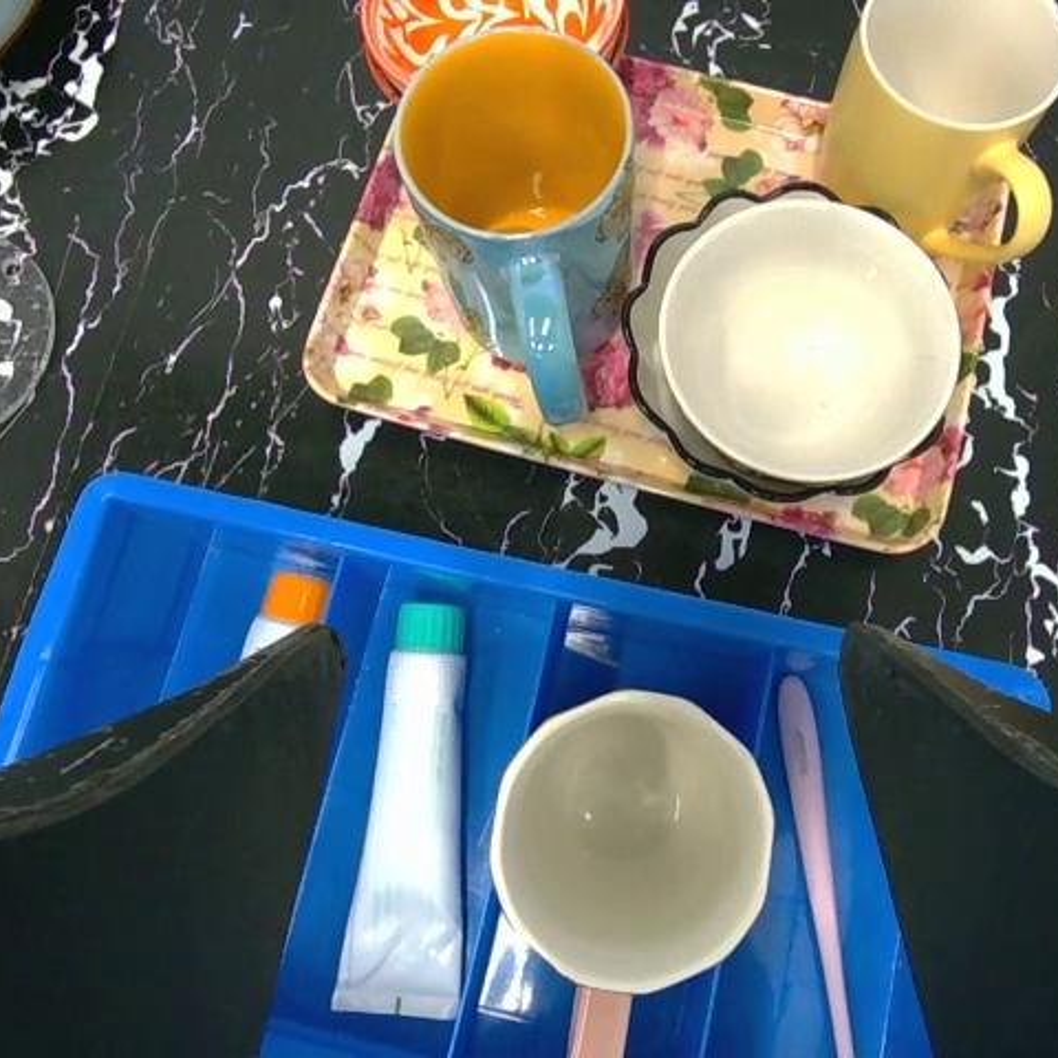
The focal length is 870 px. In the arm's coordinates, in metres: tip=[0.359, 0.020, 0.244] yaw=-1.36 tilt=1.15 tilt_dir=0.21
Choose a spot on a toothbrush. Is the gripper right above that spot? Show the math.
Toothbrush: at (794, 704)
Going straight down, the gripper lands at: (600, 706)
Gap right in the picture ≈ 0.079 m
Gap up in the picture ≈ 0.010 m
Picture right, in the arm's axes = (cos(yaw), sin(yaw)) = (cos(-1.36), sin(-1.36)) = (0.209, -0.978)
Picture up, in the arm's axes = (-sin(yaw), cos(yaw)) = (0.978, 0.209)
Move = gap right × picture right + gap up × picture up = 0.079 × (0.209, -0.978) + 0.010 × (0.978, 0.209) = (0.026, -0.075) m
Target = tip + move = (0.359, 0.020) + (0.026, -0.075) = (0.385, -0.055) m
Distance to move = √(0.026² + (-0.075)²) = 0.079 m
Lined up (within 0.02 m)? 0.079 ≥ 0.02, so no
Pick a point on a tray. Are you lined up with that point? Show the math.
Tray: at (150, 596)
Going straight down, the gripper lands at: (600, 706)
Gap right in the picture ≈ -0.182 m
Gap up in the picture ≈ 0.051 m
Picture right, in the arm's axes = (cos(yaw), sin(yaw)) = (cos(-1.36), sin(-1.36)) = (0.209, -0.978)
Picture up, in the arm's axes = (-sin(yaw), cos(yaw)) = (0.978, 0.209)
Move = gap right × picture right + gap up × picture up = -0.182 × (0.209, -0.978) + 0.051 × (0.978, 0.209) = (0.012, 0.189) m
Target = tip + move = (0.359, 0.020) + (0.012, 0.189) = (0.371, 0.209) m
Distance to move = √(0.012² + 0.189²) = 0.189 m
Lined up (within 0.02 m)? 0.189 ≥ 0.02, so no
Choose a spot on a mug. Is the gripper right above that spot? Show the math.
Mug: at (514, 126)
Going straight down, the gripper lands at: (600, 706)
Gap right in the picture ≈ -0.034 m
Gap up in the picture ≈ 0.229 m
Picture right, in the arm's axes = (cos(yaw), sin(yaw)) = (cos(-1.36), sin(-1.36)) = (0.209, -0.978)
Picture up, in the arm's axes = (-sin(yaw), cos(yaw)) = (0.978, 0.209)
Move = gap right × picture right + gap up × picture up = -0.034 × (0.209, -0.978) + 0.229 × (0.978, 0.209) = (0.217, 0.081) m
Target = tip + move = (0.359, 0.020) + (0.217, 0.081) = (0.576, 0.101) m
Distance to move = √(0.217² + 0.081²) = 0.232 m
Lined up (within 0.02 m)? 0.232 ≥ 0.02, so no
